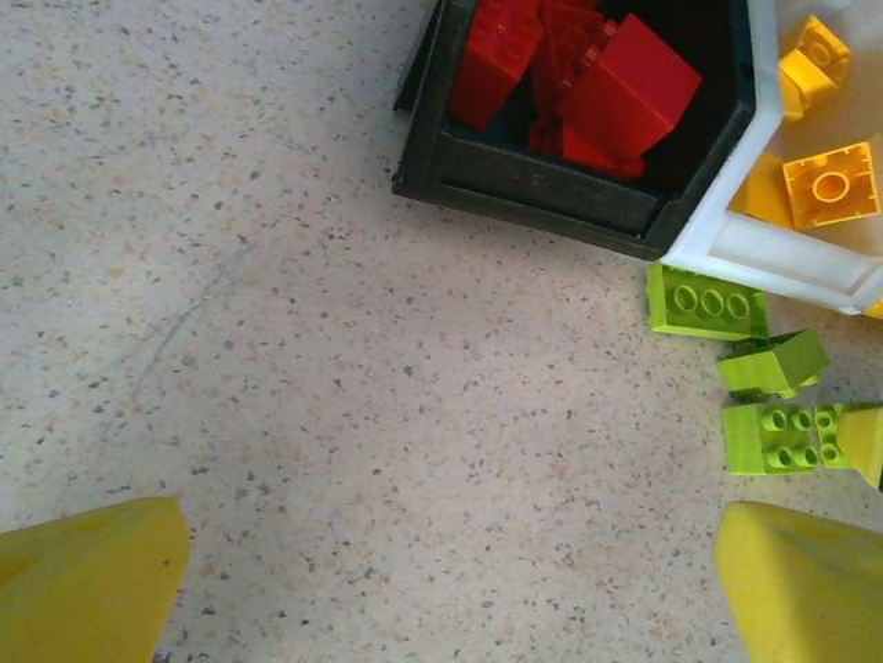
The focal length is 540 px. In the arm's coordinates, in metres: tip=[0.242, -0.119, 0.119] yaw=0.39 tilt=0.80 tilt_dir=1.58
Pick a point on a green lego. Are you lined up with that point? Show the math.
Green lego: pixel (691, 304)
Spot straight below the gripper: (340, 499)
Error right in the picture ~ 0.158 m
Error up in the picture ~ 0.087 m
Picture right, in the arm's axes = (cos(yaw), sin(yaw)) = (cos(0.39), sin(0.39)) = (0.925, 0.380)
Picture up, in the arm's axes = (-sin(yaw), cos(yaw)) = (-0.380, 0.925)
Move = error right * picture right + error up * picture up = 0.158 * (0.925, 0.380) + 0.087 * (-0.380, 0.925) = (0.113, 0.141) m
New position = tip + move = (0.242, -0.119) + (0.113, 0.141) = (0.355, 0.022) m
Distance to move = sqrt(0.113**2 + 0.141**2) = 0.181 m
Lined up (within 0.02 m)? 0.181 >= 0.02, so no
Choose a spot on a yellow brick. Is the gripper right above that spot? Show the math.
Yellow brick: pixel (832, 185)
Spot straight below the gripper: (340, 499)
Error right in the picture ~ 0.201 m
Error up in the picture ~ 0.134 m
Picture right, in the arm's axes = (cos(yaw), sin(yaw)) = (cos(0.39), sin(0.39)) = (0.925, 0.380)
Picture up, in the arm's axes = (-sin(yaw), cos(yaw)) = (-0.380, 0.925)
Move = error right * picture right + error up * picture up = 0.201 * (0.925, 0.380) + 0.134 * (-0.380, 0.925) = (0.135, 0.200) m
New position = tip + move = (0.242, -0.119) + (0.135, 0.200) = (0.377, 0.081) m
Distance to move = sqrt(0.135**2 + 0.200**2) = 0.241 m
Lined up (within 0.02 m)? 0.241 >= 0.02, so no
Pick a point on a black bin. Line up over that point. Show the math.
Black bin: pixel (486, 173)
Spot straight below the gripper: (340, 499)
Error right in the picture ~ 0.041 m
Error up in the picture ~ 0.116 m
Picture right, in the arm's axes = (cos(yaw), sin(yaw)) = (cos(0.39), sin(0.39)) = (0.925, 0.380)
Picture up, in the arm's axes = (-sin(yaw), cos(yaw)) = (-0.380, 0.925)
Move = error right * picture right + error up * picture up = 0.041 * (0.925, 0.380) + 0.116 * (-0.380, 0.925) = (-0.006, 0.123) m
New position = tip + move = (0.242, -0.119) + (-0.006, 0.123) = (0.236, 0.004) m
Distance to move = sqrt((-0.006)**2 + 0.123**2) = 0.123 m
Lined up already (within 0.02 m)? 0.123 >= 0.02, so no
